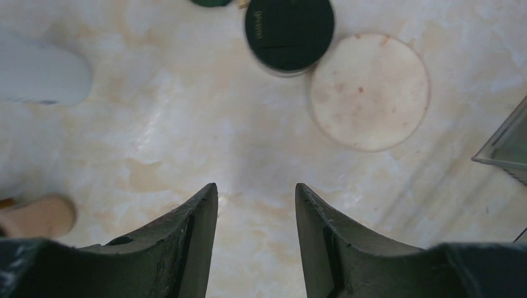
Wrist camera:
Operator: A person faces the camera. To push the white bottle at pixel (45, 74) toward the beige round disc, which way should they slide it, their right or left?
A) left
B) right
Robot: A)
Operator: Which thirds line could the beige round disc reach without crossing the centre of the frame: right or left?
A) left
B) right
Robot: B)
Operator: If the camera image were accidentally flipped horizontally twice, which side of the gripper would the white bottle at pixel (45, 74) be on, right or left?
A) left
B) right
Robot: A)
